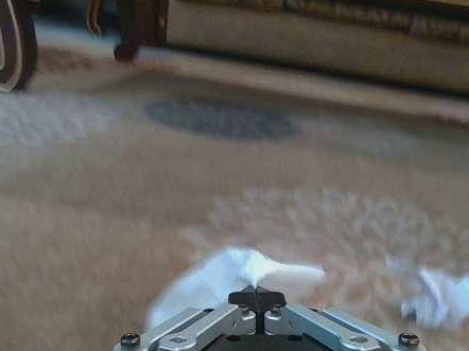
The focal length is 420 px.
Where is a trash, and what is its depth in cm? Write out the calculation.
Position in the image: (449, 298)
Edges: (424, 327), (436, 270)
Span in pixels = sqrt((436 - 424)**2 + (327 - 270)**2) = 58 px
Actual span ~ 5.5 cm
Depth = focal length * actual span / span in pixels = 420 * 5.5 / 58 = 39.8 cm
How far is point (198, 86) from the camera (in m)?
1.324
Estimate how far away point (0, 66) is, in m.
0.918
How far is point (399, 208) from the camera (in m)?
0.633
